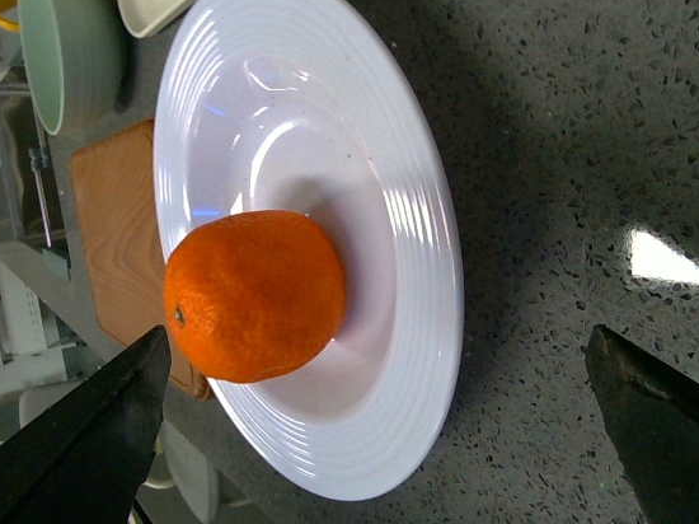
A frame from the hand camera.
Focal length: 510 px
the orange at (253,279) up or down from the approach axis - Down
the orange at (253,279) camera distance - 18.5 cm
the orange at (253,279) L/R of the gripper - Left
